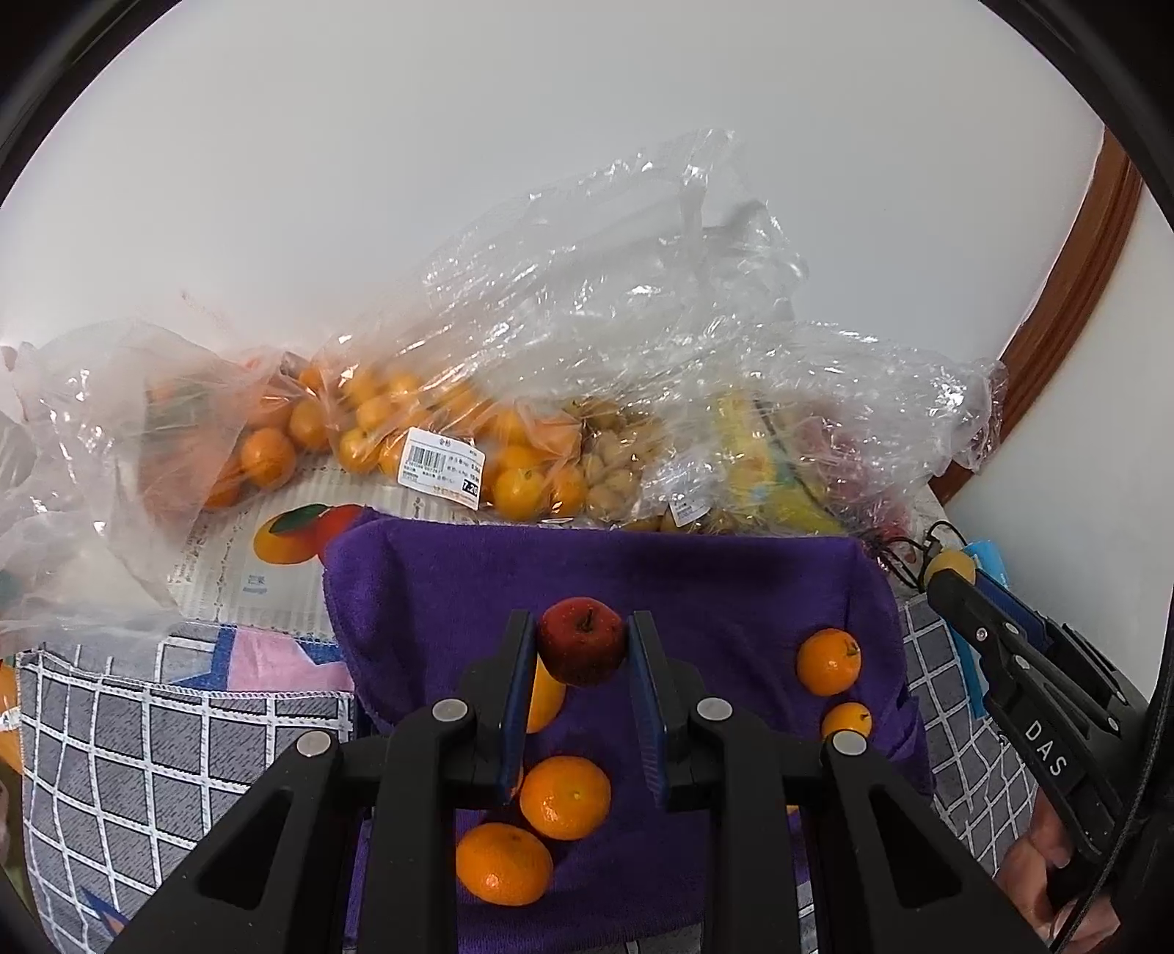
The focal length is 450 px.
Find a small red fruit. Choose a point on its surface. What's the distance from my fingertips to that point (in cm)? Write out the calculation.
Where the fingertips would meet: at (578, 627), depth ≈ 13.1 cm
Small red fruit: at (580, 634), depth ≈ 10.9 cm
Ahead = object depth - fingertip depth = 10.9 - 13.1 = -2.2 cm
Right of the fingertips ≈ 0.1 cm
Down from the fingertips ≈ -0.4 cm
Distance = sqrt(ahead^2 + right^2 + down^2) = sqrt((-2.2)^2 + 0.1^2 + (-0.4)^2) = 2.2 cm
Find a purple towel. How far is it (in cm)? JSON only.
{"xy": [422, 597], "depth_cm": 22.1}
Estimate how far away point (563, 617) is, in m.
0.112
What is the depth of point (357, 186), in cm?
20.1
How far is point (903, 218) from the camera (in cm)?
24.2
